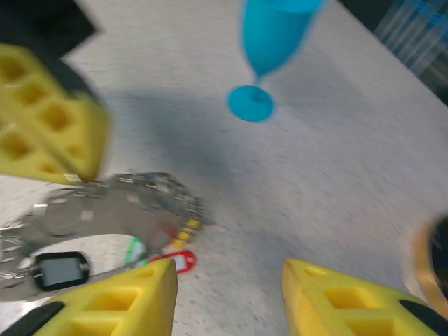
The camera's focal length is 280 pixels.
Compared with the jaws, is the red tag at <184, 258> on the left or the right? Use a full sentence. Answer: To center on the red tag at <184, 258>, the arm must translate left.
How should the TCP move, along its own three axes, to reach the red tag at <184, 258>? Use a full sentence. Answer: Move the gripper 4.5 centimeters left, 13.7 centimeters down and 14.8 centimeters forward.
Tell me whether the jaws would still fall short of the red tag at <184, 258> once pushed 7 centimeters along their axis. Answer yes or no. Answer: Yes.
